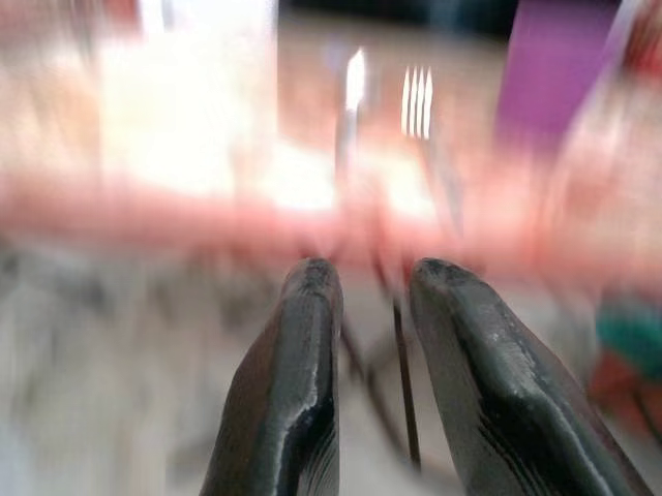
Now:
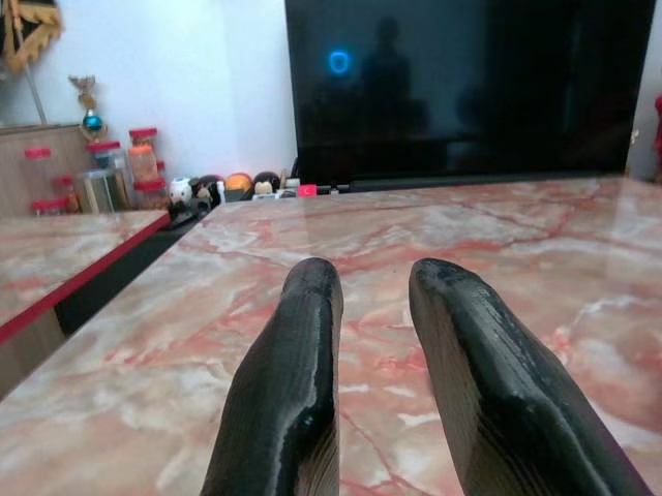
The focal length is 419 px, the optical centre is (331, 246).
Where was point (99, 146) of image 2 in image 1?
out of view
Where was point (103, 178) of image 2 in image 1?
out of view
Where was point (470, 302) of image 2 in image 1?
on the gripper
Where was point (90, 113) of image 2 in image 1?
out of view
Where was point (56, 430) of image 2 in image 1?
out of view
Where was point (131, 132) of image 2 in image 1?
out of view
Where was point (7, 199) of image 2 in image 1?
out of view
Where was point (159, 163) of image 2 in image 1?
out of view
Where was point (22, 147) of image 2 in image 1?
out of view
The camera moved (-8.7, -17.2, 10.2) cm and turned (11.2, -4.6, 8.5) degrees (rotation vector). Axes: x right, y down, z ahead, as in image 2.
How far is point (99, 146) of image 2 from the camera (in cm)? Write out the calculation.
Same point in image 1: out of view, so can't triangulate
Estimated depth ≈ 132.1 cm
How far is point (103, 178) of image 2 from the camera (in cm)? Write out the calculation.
Same point in image 1: out of view, so can't triangulate
Estimated depth ≈ 118.9 cm
